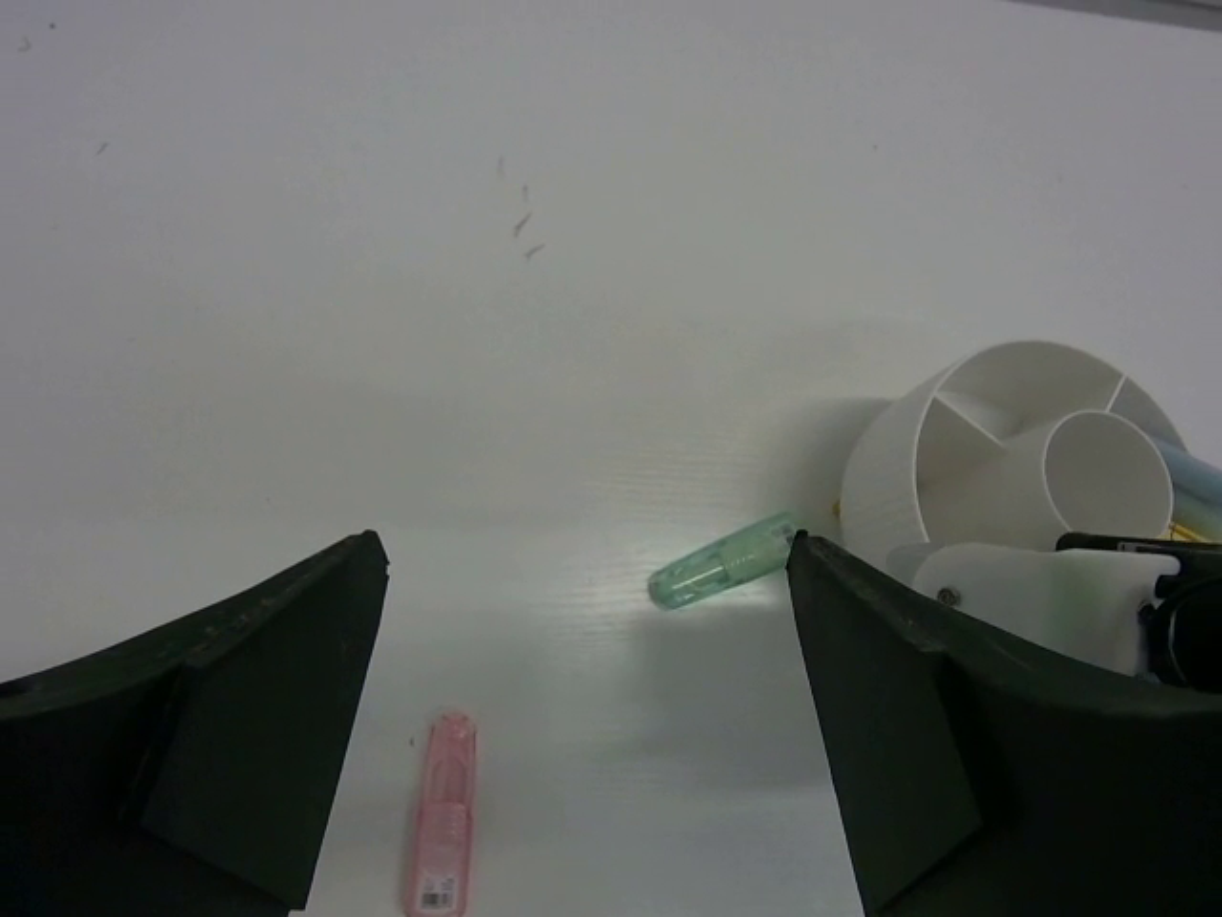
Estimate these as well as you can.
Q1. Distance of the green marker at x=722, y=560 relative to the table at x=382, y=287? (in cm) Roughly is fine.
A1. It comes to 23 centimeters.

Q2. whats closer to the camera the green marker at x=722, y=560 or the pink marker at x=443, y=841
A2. Should be the pink marker.

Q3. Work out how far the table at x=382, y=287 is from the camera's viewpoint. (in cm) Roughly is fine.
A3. The camera is 39 centimeters from the table at x=382, y=287.

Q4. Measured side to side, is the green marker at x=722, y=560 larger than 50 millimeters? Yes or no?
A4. no

